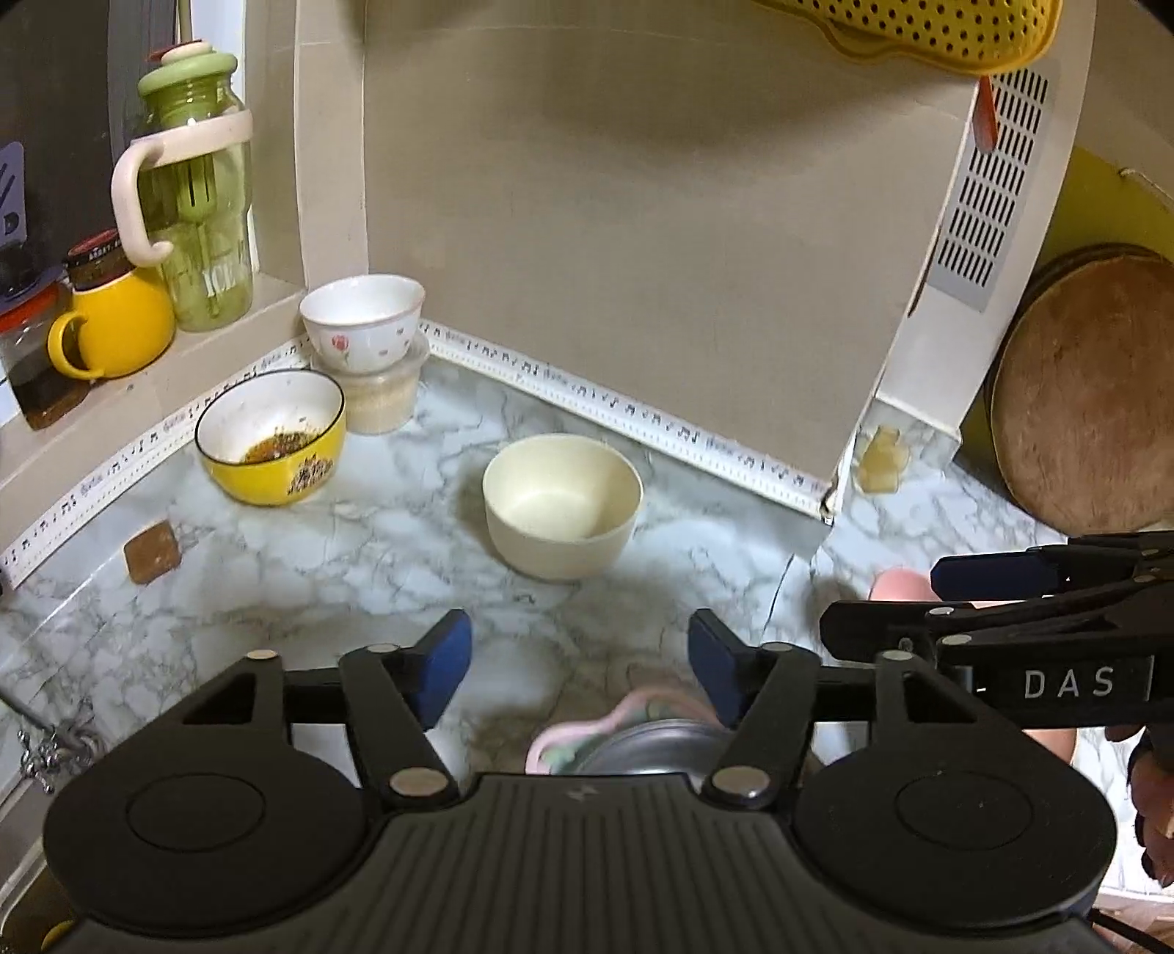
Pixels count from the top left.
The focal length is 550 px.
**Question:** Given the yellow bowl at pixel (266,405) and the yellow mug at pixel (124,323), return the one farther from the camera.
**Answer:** The yellow bowl.

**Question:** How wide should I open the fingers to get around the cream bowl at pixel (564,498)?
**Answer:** ~11 cm.

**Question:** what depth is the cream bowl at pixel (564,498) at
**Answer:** ~44 cm.

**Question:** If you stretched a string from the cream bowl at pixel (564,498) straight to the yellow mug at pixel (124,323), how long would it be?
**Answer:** ~39 cm.

